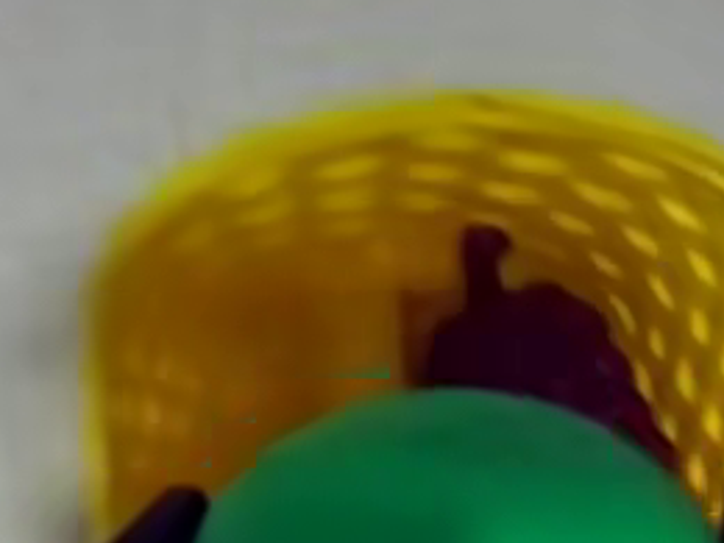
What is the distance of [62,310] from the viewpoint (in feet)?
1.138

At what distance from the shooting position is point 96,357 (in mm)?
233

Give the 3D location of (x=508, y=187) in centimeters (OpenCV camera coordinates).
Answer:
(4.1, -2.4, 30.5)

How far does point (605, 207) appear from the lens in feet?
0.984

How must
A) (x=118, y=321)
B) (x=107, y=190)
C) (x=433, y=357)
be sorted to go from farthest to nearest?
(x=107, y=190) → (x=433, y=357) → (x=118, y=321)

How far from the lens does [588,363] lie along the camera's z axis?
0.304 metres

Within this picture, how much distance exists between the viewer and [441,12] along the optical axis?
1.238 feet

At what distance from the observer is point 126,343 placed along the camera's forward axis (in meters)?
0.248

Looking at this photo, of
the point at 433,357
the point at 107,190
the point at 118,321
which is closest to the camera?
the point at 118,321

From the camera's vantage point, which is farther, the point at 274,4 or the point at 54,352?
the point at 274,4

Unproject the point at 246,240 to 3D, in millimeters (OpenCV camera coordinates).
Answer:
(-30, -8, 283)

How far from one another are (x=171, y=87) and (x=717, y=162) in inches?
7.49

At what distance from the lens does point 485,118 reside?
0.849 ft

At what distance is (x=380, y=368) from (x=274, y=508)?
8.86 inches

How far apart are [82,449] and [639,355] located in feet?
0.586

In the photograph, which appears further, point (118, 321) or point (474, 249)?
point (474, 249)

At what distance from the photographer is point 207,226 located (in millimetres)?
263

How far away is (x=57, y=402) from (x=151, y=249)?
4.53 inches

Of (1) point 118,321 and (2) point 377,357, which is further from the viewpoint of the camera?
(2) point 377,357

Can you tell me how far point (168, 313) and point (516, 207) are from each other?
10.9cm

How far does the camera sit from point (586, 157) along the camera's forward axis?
27.6 centimetres

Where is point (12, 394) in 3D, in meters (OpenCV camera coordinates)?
(-0.115, 0.039, 0.340)

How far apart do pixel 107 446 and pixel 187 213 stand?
0.188 feet
